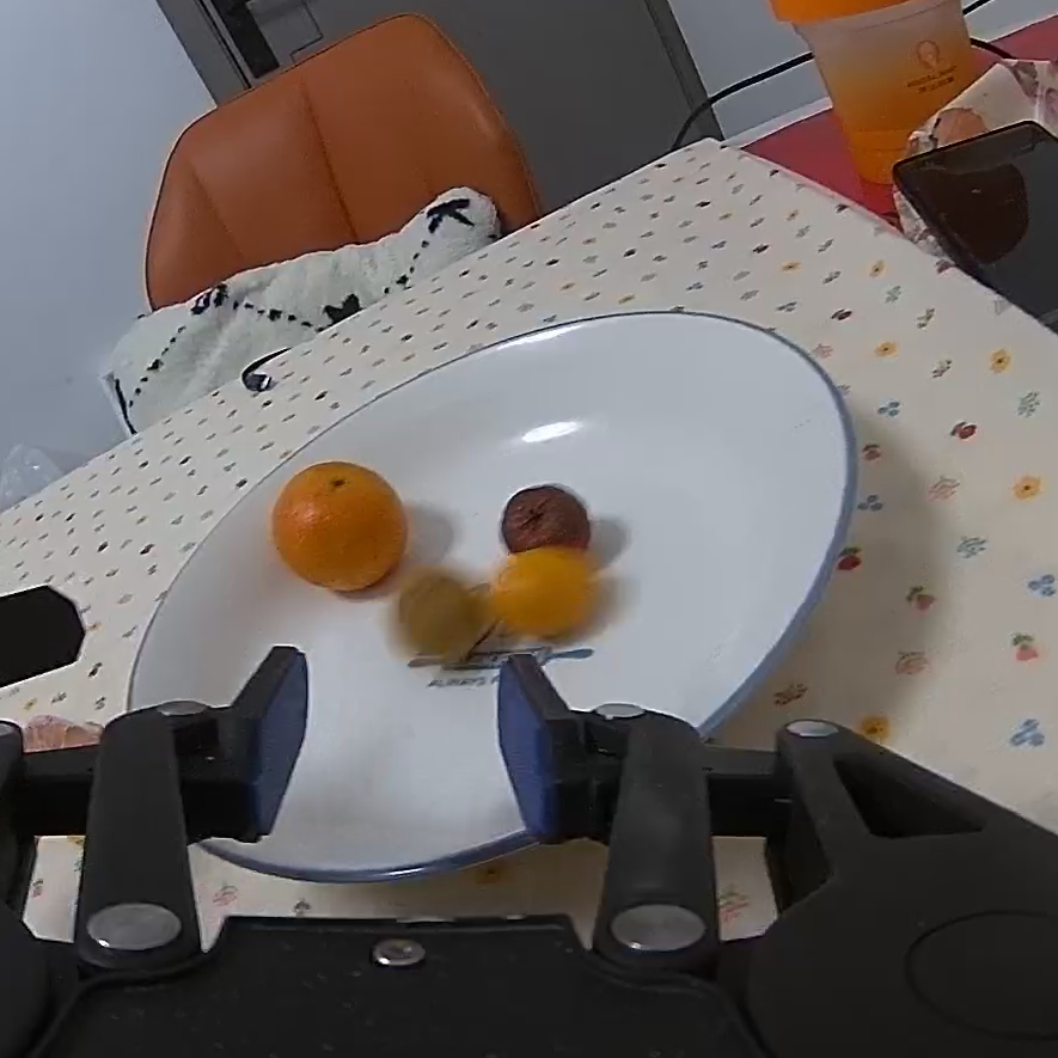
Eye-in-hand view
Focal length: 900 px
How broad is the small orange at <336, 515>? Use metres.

0.043

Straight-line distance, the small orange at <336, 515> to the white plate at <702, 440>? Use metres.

0.111

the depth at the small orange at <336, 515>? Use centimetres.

27.2

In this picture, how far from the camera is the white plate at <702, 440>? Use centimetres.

24.5

